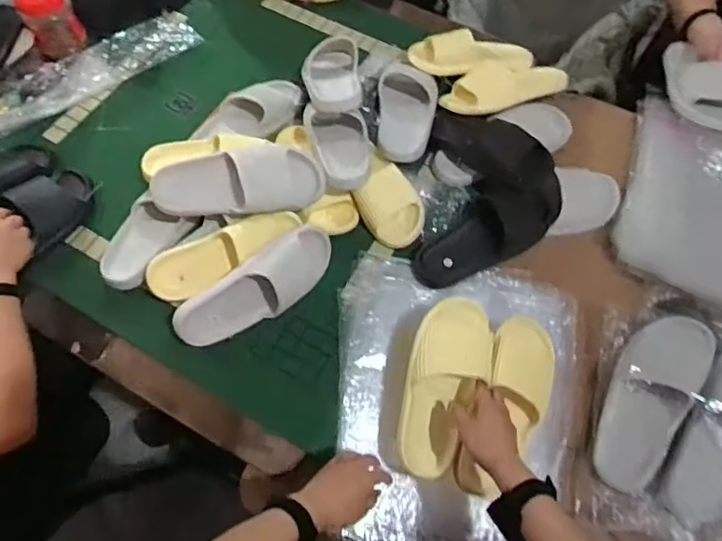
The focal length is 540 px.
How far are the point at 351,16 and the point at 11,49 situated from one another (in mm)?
653

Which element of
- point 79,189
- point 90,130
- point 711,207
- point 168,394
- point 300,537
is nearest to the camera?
point 300,537

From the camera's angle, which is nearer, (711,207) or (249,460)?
(249,460)

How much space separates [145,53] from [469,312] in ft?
2.587

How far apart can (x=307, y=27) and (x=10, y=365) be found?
0.831m

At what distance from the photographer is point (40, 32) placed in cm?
101.3

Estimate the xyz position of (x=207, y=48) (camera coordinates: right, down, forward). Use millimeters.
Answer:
(-298, -432, 1057)

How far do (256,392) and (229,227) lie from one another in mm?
259

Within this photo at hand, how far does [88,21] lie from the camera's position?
3.584 ft

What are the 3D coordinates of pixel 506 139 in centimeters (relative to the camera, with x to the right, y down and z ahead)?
(24.3, -21.8, 90.5)

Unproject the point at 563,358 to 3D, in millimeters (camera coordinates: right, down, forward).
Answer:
(307, 133, 823)

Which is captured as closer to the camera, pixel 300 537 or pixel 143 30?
pixel 300 537

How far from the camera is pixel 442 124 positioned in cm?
97.7

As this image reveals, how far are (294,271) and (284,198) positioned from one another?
0.385 ft

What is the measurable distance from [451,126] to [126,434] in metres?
1.067

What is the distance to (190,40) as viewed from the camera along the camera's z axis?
105.6cm

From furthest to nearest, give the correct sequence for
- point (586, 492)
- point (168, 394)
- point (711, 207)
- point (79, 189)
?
point (711, 207) > point (79, 189) > point (168, 394) > point (586, 492)

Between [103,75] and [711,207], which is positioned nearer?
[103,75]

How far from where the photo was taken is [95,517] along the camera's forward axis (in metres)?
1.245

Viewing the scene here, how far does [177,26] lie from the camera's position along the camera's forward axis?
3.561 ft

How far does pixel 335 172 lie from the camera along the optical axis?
871 millimetres

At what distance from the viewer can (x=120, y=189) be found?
0.989m

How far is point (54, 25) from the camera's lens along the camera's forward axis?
1.015 metres
